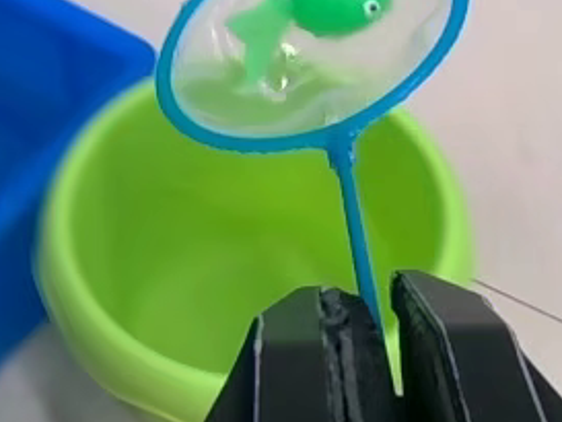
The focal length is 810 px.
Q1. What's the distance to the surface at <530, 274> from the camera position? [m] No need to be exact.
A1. 0.32 m.

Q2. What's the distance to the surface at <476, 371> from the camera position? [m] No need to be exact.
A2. 0.07 m.

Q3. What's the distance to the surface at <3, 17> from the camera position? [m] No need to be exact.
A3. 0.31 m.

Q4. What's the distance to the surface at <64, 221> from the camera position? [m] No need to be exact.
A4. 0.22 m.

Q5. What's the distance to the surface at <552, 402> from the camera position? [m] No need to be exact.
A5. 0.07 m.

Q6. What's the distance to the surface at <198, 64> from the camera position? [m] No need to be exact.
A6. 0.20 m.

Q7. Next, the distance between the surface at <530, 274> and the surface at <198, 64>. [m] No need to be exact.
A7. 0.19 m.

